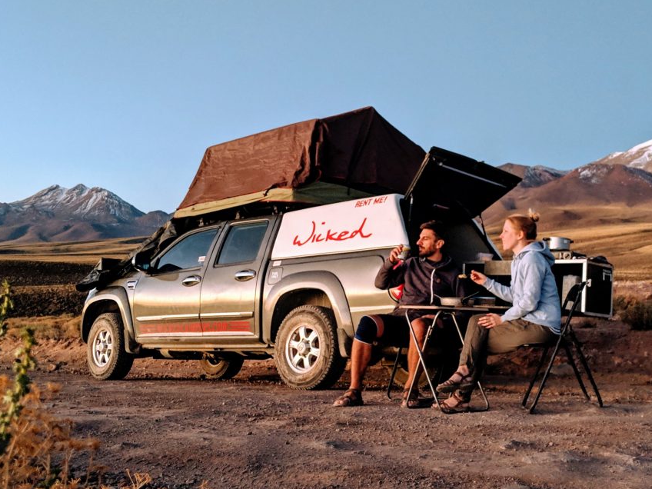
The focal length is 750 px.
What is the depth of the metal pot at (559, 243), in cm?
691.0
